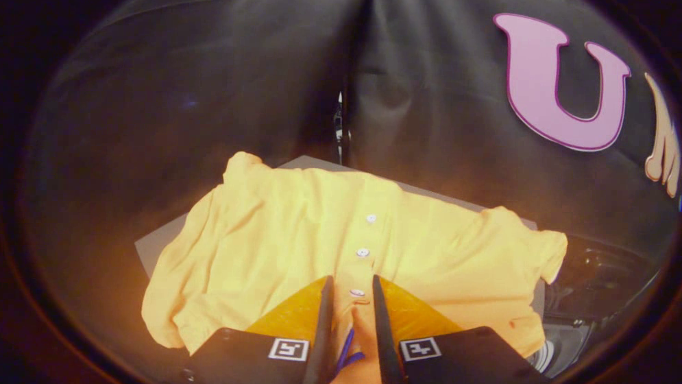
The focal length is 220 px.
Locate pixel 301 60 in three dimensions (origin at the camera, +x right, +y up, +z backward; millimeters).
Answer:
(-65, 232, -288)

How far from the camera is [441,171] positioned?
0.451m

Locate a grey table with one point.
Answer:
[151,246]

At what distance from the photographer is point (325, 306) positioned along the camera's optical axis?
0.104 m

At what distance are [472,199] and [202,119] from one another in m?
0.542

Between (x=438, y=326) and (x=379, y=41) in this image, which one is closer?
(x=438, y=326)

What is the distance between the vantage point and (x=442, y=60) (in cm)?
31.5

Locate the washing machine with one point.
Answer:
(590, 284)

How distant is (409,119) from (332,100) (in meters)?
0.159

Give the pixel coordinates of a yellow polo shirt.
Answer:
[299,246]

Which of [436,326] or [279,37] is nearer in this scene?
[436,326]

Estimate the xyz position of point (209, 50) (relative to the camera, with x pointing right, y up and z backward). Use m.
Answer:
(-0.176, 0.208, -0.193)

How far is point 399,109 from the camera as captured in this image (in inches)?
15.92

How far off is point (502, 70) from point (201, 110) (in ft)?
1.604

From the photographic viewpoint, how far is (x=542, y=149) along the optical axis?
28.8 centimetres

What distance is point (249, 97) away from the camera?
284 millimetres

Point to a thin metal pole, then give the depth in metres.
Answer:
[339,123], 0.456 metres

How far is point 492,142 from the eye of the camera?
13.88 inches

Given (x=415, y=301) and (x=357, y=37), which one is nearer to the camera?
(x=415, y=301)

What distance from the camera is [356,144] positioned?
484 millimetres

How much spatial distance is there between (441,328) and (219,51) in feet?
1.213
